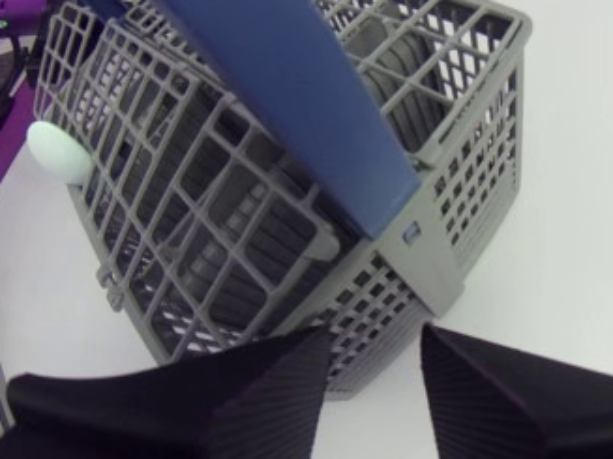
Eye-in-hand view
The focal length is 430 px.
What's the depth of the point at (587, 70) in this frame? 8.2 inches
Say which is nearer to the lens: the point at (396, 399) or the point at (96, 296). the point at (396, 399)
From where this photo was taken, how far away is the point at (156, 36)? 7.3 inches
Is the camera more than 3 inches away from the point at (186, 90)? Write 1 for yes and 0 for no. 1
